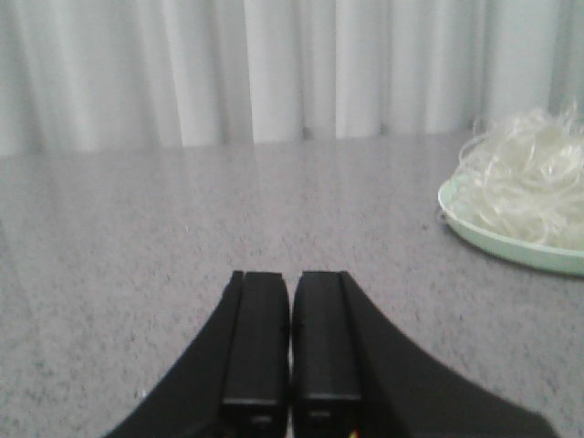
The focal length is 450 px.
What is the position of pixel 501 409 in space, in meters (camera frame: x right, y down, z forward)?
(0.029, 0.030, 0.064)

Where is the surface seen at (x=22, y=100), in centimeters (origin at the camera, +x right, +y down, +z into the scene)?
(-42.3, -15.3, 70.6)

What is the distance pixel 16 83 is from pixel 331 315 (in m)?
0.763

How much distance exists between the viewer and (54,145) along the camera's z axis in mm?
739

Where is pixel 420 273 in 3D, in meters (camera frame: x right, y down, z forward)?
(0.089, 0.052, 0.312)

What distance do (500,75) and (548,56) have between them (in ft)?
0.216

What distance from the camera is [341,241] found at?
36.6cm

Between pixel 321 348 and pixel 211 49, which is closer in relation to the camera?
pixel 321 348

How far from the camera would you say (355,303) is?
0.317ft

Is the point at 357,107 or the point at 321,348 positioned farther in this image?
the point at 357,107

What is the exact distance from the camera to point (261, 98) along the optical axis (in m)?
0.688

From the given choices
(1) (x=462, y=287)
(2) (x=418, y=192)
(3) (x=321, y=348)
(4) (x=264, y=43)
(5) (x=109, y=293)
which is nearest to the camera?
(3) (x=321, y=348)

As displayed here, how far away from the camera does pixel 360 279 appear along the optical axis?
308mm

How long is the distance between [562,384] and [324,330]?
0.178 metres

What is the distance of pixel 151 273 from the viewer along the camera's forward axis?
13.27 inches

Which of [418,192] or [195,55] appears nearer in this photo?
[418,192]

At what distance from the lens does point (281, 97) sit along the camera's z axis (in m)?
0.692

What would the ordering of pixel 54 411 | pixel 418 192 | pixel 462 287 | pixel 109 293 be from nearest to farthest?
pixel 54 411 → pixel 462 287 → pixel 109 293 → pixel 418 192

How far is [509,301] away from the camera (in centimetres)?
27.5

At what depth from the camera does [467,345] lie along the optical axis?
0.240 m

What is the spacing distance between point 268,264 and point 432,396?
0.276 metres

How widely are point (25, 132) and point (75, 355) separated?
0.595m

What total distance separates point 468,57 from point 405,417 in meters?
0.708
